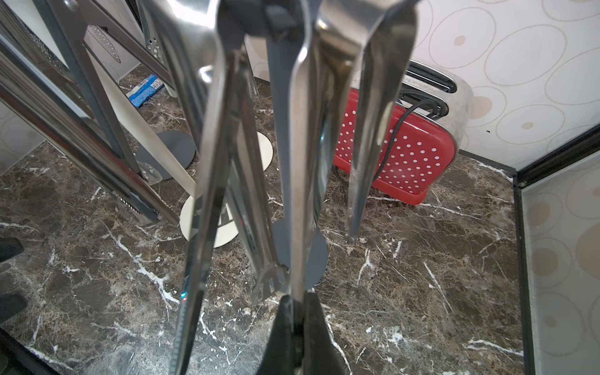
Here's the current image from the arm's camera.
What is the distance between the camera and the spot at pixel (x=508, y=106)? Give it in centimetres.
45.9
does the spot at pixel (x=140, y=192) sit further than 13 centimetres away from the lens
yes
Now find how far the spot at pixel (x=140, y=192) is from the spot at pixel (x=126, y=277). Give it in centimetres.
28.1
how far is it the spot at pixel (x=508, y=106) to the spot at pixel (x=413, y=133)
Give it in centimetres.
31.1
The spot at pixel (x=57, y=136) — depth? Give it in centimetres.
16.7
